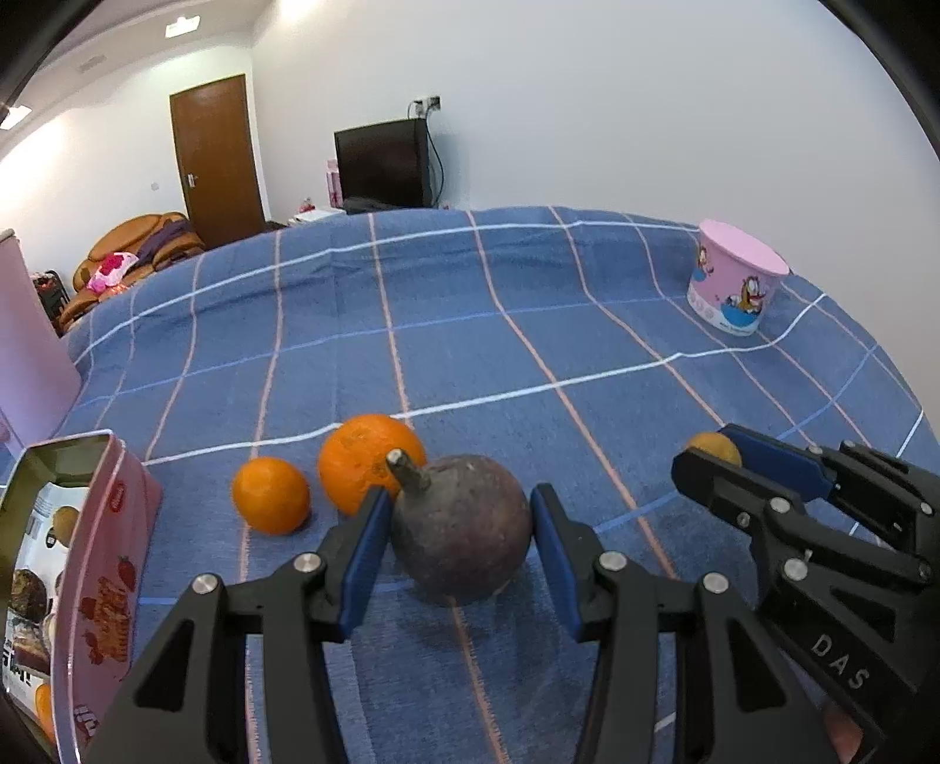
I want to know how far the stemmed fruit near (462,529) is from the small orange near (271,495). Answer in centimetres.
Approx. 8.5 cm.

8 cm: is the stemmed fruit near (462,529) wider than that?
Nope.

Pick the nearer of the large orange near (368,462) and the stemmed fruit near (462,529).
The stemmed fruit.

